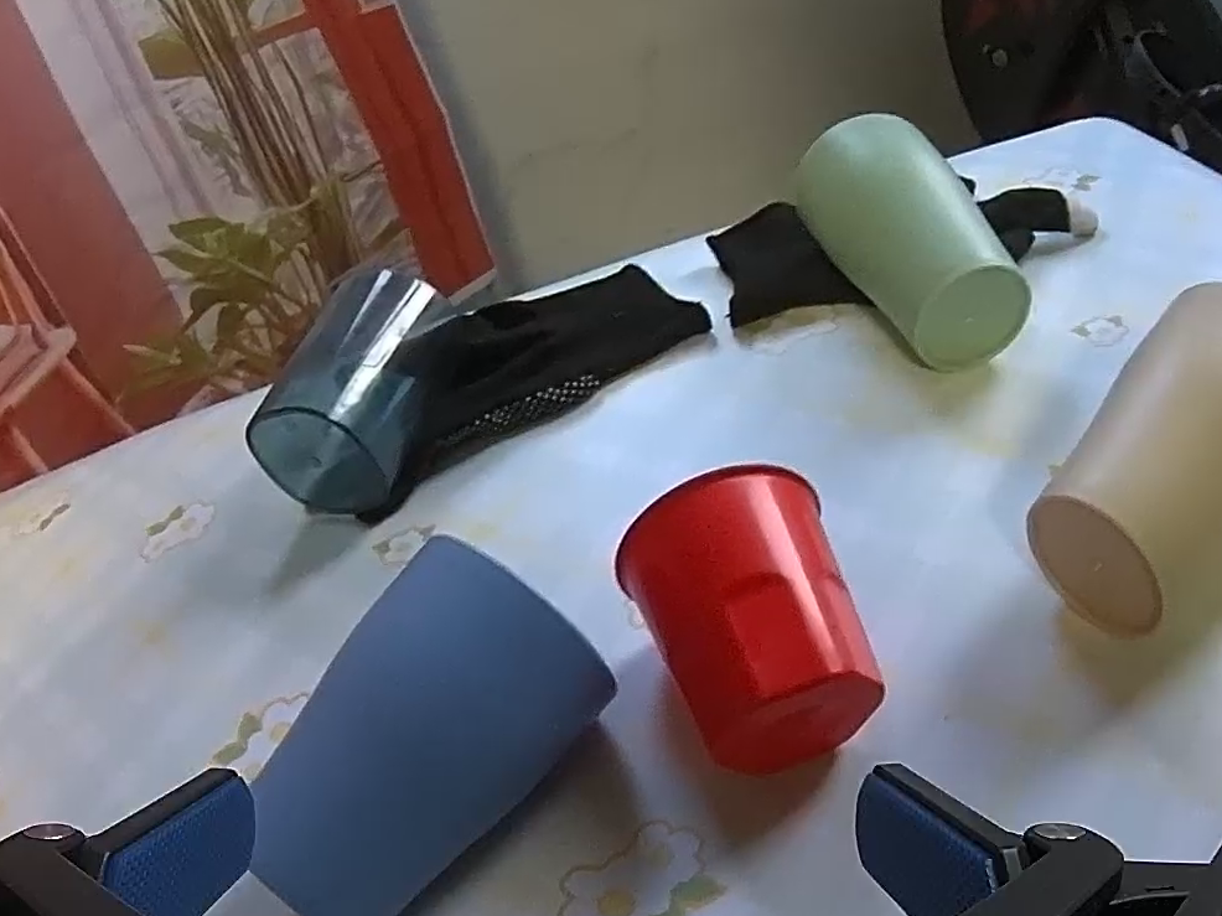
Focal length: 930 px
Input: If the robot collected items in top-down order as shown in the photo, which of the blue cup at (425, 730) or the beige cup at (1180, 459) would be collected later?
Output: The blue cup
Input: Which direction should a lid resting on the red cup at (754, 612) be shifted in the image to cover the blue cup at (425, 730) instead, right or left?
Output: Left
Input: Sweeping a vertical line from the image's left edge toward its right, would it reach the green cup at (915, 236) before the blue cup at (425, 730)?
Output: No
Input: If a line-scan sensor read this frame column by column starting from the left edge, which would it capture first, the red cup at (754, 612) or the beige cup at (1180, 459)?
Output: The red cup
Input: If a person has spotted the beige cup at (1180, 459), is looking rightward in the picture the right advice for finding the green cup at (915, 236)?
Output: No
Input: To get the beige cup at (1180, 459) sharp after focusing on the green cup at (915, 236), would the focus have to move closer in?
Output: Yes
